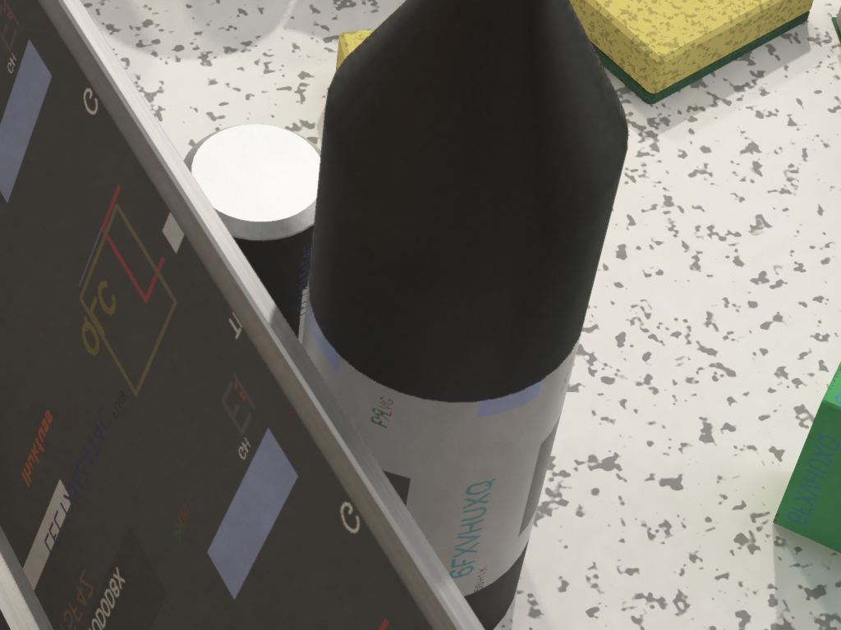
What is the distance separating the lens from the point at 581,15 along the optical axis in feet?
3.228

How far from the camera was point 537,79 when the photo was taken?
59.1cm

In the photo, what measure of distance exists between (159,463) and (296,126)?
292mm

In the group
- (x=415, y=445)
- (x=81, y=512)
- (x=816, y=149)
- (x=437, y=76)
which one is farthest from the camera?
(x=816, y=149)

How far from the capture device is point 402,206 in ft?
1.988

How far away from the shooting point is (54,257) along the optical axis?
72.5 centimetres

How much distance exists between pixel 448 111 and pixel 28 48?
7.57 inches

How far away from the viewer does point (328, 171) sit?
2.069ft

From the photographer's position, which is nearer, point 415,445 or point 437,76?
point 437,76

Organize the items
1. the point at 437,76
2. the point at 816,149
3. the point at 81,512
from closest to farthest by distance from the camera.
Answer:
the point at 437,76 → the point at 81,512 → the point at 816,149

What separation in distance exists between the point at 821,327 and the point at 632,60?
152mm

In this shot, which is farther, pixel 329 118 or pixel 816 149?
pixel 816 149

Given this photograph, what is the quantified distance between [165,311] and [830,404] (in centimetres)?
25.0

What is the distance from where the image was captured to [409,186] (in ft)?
1.980

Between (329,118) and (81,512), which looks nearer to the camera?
(329,118)

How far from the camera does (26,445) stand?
75.6 cm

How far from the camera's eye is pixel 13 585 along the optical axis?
774 millimetres

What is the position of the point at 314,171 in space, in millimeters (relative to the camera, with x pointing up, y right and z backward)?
(49, -36, -748)

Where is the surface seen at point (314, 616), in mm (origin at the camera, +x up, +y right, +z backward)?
(-86, -30, -624)

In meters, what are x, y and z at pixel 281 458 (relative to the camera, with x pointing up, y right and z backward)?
(-0.041, -0.040, -0.629)

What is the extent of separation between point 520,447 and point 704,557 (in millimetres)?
156

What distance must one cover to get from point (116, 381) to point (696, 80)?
0.384m

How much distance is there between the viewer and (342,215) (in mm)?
629
